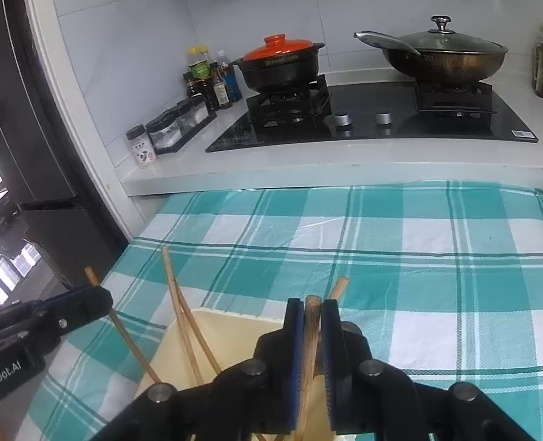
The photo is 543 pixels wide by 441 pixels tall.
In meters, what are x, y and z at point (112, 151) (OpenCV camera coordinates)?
(-0.431, -0.182, 0.722)

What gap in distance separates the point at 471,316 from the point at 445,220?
0.174m

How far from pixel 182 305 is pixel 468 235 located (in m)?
0.385

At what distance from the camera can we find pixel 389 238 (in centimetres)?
41.9

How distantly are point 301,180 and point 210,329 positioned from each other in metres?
0.373

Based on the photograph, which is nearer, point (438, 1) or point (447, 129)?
point (447, 129)

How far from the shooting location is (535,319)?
240 millimetres

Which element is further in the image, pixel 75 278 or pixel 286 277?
pixel 75 278

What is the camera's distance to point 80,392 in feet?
1.112

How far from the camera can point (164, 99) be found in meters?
0.887

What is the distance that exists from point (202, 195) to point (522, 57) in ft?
3.483

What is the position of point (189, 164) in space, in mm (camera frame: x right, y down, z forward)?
(-195, -132, 698)

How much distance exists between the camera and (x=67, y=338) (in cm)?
43.2

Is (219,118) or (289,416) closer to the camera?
(289,416)

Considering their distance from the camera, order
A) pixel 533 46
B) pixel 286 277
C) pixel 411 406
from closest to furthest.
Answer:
pixel 411 406 < pixel 286 277 < pixel 533 46

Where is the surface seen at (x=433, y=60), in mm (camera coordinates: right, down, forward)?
(309, -323, 479)

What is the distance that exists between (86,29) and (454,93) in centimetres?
92.7

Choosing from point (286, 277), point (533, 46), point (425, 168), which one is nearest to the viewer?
point (286, 277)

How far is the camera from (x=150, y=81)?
0.823 metres

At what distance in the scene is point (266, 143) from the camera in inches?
25.92

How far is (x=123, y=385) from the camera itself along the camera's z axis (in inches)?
13.40

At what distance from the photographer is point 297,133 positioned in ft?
2.132

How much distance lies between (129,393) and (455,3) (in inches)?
47.35
